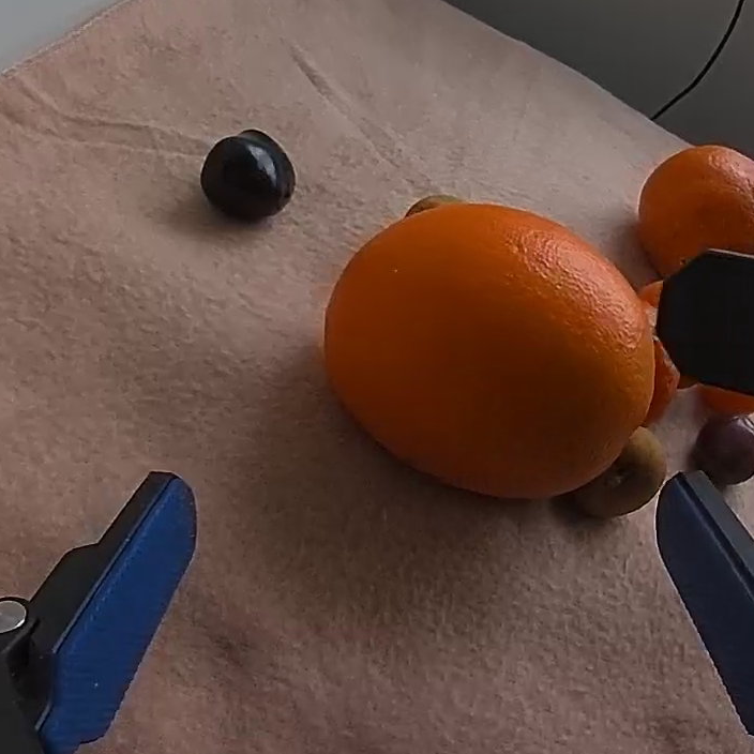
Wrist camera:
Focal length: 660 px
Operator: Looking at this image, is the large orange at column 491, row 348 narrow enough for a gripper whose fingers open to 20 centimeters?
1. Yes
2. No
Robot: 1.
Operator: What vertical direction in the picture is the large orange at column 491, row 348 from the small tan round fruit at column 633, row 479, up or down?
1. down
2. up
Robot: 2.
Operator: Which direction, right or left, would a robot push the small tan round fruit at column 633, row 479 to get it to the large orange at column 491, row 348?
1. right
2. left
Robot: 2.
